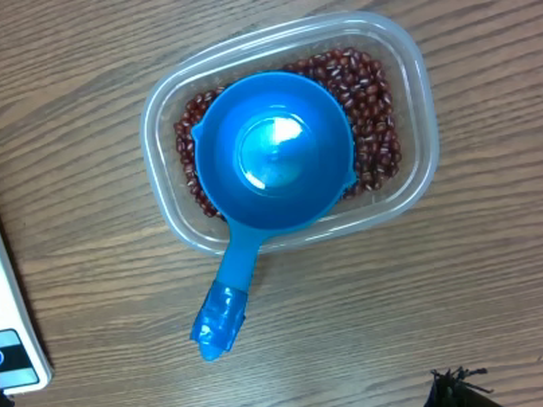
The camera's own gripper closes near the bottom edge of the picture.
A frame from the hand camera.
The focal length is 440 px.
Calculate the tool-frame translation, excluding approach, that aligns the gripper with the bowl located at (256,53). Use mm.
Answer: 21 millimetres to the right; 65 millimetres up
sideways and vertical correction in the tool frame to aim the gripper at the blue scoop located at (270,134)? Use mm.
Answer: 32 millimetres to the right; 20 millimetres up
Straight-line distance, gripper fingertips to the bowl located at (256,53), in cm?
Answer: 19.9 centimetres
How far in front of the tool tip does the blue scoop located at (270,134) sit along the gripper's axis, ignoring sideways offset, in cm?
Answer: 19.2 centimetres
